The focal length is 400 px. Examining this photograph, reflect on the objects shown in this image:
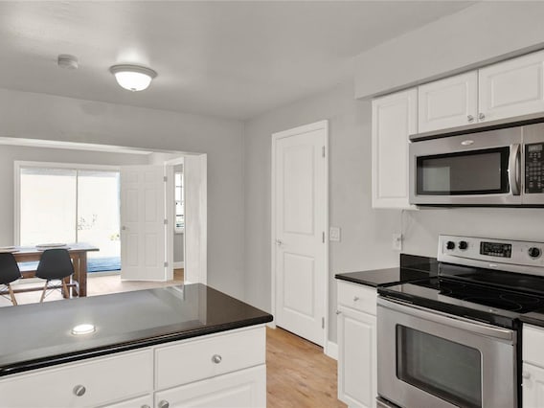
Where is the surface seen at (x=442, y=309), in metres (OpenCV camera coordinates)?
(0.81, 0.50, 1.90)

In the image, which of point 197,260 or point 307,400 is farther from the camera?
point 197,260

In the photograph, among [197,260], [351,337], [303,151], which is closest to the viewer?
[351,337]

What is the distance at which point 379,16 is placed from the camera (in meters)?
2.22

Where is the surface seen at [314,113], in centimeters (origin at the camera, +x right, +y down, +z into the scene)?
(41, -86, 382)

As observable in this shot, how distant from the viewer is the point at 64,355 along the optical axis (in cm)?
124

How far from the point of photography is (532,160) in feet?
6.00

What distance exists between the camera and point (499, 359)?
1.66 metres

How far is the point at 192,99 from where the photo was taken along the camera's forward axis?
4032 millimetres

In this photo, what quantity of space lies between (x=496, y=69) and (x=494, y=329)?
1267 mm

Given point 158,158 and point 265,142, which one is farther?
point 158,158

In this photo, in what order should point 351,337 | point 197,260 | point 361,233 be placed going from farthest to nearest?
point 197,260, point 361,233, point 351,337

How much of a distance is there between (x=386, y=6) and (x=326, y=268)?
225 cm

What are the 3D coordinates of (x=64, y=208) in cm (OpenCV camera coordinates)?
(-406, 8, 801)

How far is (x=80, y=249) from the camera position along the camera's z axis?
551 centimetres

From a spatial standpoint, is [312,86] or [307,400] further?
[312,86]

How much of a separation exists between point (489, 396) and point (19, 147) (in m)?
7.64

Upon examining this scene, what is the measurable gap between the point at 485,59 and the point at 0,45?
117 inches

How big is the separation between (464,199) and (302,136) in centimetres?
210

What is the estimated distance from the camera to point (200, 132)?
4.75m

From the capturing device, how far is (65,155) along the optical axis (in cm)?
745

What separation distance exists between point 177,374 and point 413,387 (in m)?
1.26

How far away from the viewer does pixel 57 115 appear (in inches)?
154
